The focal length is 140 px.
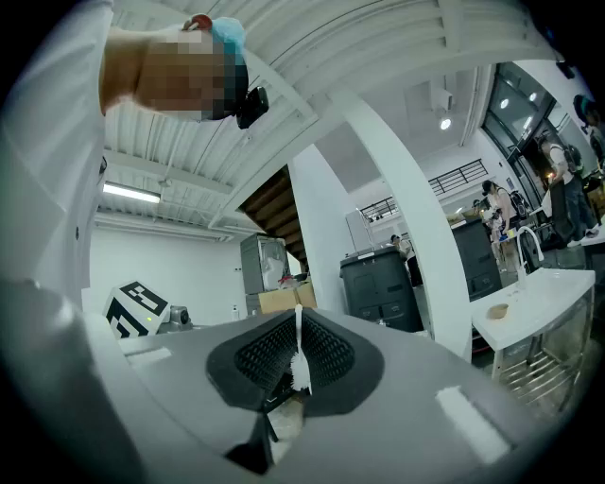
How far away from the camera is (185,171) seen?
5.104ft

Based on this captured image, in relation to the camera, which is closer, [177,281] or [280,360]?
[280,360]

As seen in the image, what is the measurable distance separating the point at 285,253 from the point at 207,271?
2.061 m

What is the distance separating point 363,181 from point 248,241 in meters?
5.066

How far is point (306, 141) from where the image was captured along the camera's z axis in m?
1.369

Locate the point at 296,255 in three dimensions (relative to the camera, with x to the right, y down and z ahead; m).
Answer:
(-0.149, 0.336, 3.267)

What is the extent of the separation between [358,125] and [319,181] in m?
1.183

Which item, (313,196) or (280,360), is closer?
(280,360)

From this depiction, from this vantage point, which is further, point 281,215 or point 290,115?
point 281,215

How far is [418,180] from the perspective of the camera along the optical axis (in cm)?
62.6

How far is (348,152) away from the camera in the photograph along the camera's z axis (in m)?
4.027

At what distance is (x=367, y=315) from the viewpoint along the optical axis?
102.2cm

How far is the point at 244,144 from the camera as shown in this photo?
56.87 inches

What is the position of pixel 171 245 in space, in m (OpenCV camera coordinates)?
(-2.813, 0.091, 2.443)

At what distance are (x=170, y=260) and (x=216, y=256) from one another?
3.491 feet

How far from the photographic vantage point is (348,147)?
3.885m

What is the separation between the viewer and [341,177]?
16.260ft

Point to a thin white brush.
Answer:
(299, 355)
